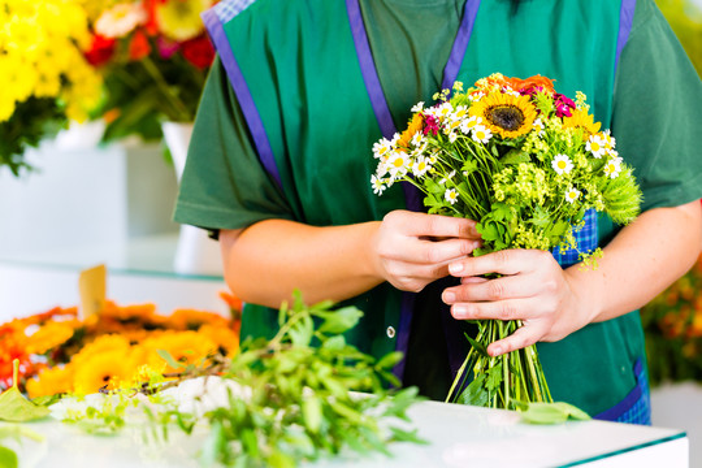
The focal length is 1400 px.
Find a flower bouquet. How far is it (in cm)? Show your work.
Pixel: (508, 194)
Edges: (501, 74), (514, 407)
Span in pixels = √((514 − 501)² + (407 − 74)²) = 333 px
Real span ≈ 36.0 cm
Depth = focal length × real span ÷ span in pixels = 1400 × 36.0 ÷ 333 = 151.4 cm
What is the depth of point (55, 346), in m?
1.999
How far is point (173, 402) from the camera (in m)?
1.390
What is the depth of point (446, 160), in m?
1.538
